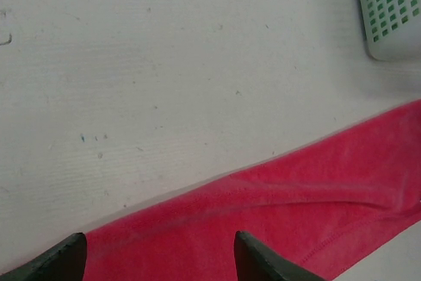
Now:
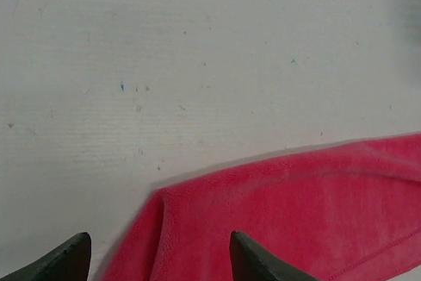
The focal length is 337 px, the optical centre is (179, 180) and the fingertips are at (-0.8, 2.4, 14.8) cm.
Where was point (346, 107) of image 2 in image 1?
[293, 125]
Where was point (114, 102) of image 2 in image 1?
[77, 153]
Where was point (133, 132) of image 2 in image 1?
[97, 177]
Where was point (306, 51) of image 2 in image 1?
[249, 81]
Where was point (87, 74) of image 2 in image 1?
[49, 132]
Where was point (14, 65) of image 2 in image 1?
out of view
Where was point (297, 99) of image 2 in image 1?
[246, 125]
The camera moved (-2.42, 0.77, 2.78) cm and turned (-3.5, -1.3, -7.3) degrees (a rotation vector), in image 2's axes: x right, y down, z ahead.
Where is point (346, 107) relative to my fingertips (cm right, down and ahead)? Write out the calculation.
Same point in image 1: (293, 125)
Lens distortion: small
Corrected for the turn = (293, 125) rotated by (3.5, 1.3, 7.3) degrees = (310, 119)
Parallax in x = 310 - 346 = -36 px
Pixels from centre = 310 - 179 = 131 px
Depth = (focal length * move right - pixels from centre * move ahead) / parallax = (337 * (-2.42) - 131 * 2.78) / (-36) = (-815.54 - 364.18) / (-36) = -1179.72 / (-36) = 32.8 cm
Right of the camera ~ 16.4 cm
Down from the camera ~ -7.2 cm
Offset = (right, down, depth) - fingertips = (16.4, -7.2, 32.8) - (-0.8, 2.4, 14.8) = (17.2, -9.6, 18.0) cm
Between the fingers? no
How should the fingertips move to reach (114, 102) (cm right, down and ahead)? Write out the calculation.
Same point in image 1: (77, 153)
Lens distortion: small
Corrected for the turn = (77, 153) rotated by (3.5, 1.3, 7.3) degrees = (90, 120)
Parallax in x = 90 - 114 = -24 px
Pixels from centre = 90 - 179 = -89 px
Depth = (focal length * move right - pixels from centre * move ahead) / parallax = (337 * (-2.42) - (-89) * 2.78) / (-24) = (-815.54 - (-247.42)) / (-24) = -568.12 / (-24) = 23.7 cm
Right of the camera = (x - centre x) * depth / focal length = (114 - 179) * 23.7 / 337 = -4.6 cm
Down from the camera = (y - centre y) * depth / focal length = (102 - 180) * 23.7 / 337 = -5.5 cm
Offset = (right, down, depth) - fingertips = (-4.6, -5.5, 23.7) - (-0.8, 2.4, 14.8) = (-3.8, -7.9, 8.9) cm
Between the fingers? no
